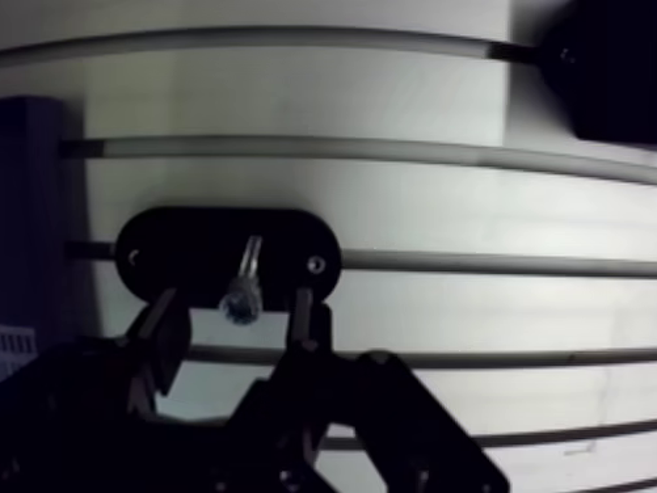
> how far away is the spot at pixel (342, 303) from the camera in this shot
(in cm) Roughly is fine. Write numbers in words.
Twenty-three centimetres.
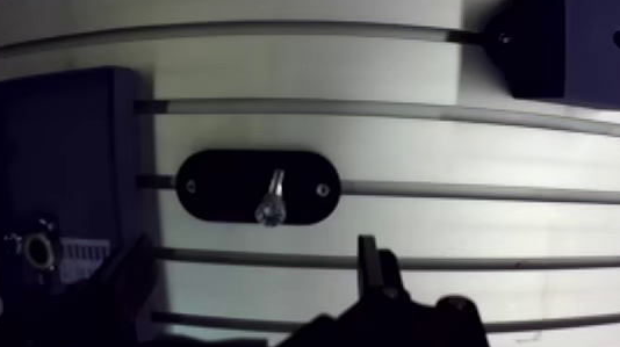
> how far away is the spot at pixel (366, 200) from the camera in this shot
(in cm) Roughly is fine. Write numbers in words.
Twenty-eight centimetres.
